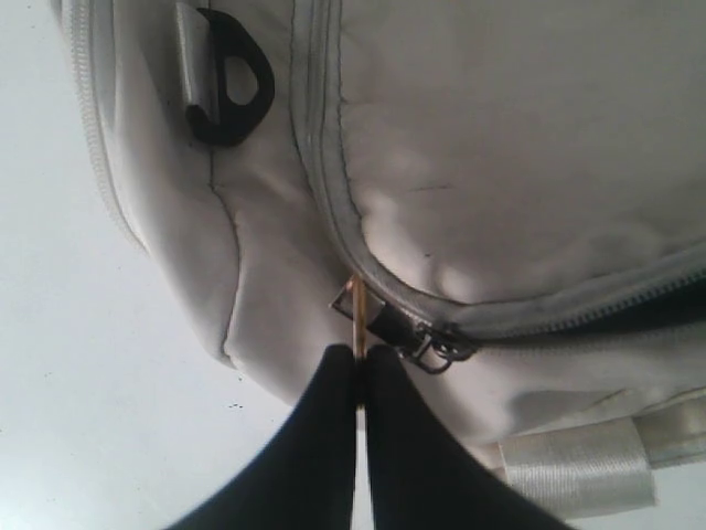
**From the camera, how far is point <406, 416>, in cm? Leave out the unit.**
8.7

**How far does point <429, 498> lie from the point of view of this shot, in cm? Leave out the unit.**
6.5

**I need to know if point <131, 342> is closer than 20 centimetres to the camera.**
Nope.

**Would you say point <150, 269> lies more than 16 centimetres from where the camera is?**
Yep.

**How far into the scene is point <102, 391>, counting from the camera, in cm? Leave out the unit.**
35.2

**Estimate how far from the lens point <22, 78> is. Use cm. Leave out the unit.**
39.1

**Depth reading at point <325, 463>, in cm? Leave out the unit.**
7.7

